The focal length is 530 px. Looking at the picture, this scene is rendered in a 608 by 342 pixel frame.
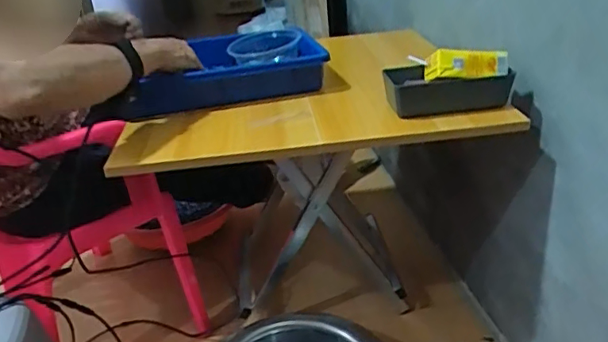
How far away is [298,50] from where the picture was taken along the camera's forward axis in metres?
0.99

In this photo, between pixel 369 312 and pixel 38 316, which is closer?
pixel 38 316

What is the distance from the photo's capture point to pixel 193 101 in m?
0.89

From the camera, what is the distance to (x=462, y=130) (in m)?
0.77

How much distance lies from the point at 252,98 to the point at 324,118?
0.490 ft

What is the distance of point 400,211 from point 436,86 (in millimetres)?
601

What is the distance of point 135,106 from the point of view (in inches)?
33.04

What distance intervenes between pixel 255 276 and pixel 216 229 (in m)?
0.27

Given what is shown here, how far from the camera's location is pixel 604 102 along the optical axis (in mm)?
660

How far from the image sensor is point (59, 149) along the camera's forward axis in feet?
2.86

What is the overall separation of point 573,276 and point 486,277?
29.5cm

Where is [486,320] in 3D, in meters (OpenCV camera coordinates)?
(0.387, 0.315, 1.132)

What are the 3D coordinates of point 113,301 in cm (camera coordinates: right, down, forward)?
(-46.4, 31.8, 130.1)

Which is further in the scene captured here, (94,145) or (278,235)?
(278,235)

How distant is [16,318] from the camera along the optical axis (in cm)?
80.4

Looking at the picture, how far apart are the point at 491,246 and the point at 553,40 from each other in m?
0.43

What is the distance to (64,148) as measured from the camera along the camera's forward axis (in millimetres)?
882

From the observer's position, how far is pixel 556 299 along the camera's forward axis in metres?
0.84

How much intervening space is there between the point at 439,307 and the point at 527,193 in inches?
15.10

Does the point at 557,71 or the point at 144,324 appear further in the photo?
the point at 144,324

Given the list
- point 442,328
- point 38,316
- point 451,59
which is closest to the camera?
point 451,59

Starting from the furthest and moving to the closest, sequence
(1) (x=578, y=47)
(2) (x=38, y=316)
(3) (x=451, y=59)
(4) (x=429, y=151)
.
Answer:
(4) (x=429, y=151) → (2) (x=38, y=316) → (3) (x=451, y=59) → (1) (x=578, y=47)

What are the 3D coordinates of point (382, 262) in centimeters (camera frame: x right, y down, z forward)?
(19.3, 22.4, 130.4)
